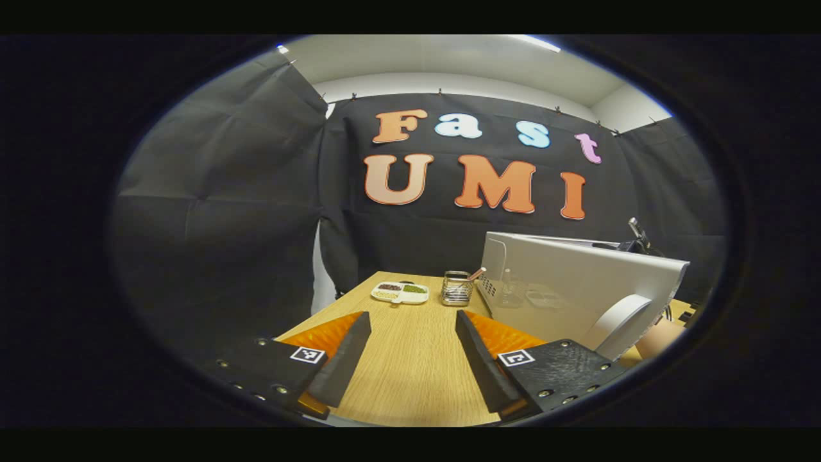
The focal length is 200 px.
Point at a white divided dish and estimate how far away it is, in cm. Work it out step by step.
Pixel: (400, 292)
Edge pixels: (371, 291), (429, 294)
Apparent size = √((429 - 371)² + (294 - 291)²) = 58 px
True size ≈ 17.7 cm
Distance from the camera = focal length · true size / apparent size = 200 · 17.7 / 58 = 61.0 cm
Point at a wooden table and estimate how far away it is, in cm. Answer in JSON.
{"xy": [410, 378], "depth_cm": 22.6}
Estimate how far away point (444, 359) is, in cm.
28.2
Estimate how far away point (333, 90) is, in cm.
105.2
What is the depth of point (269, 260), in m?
0.671
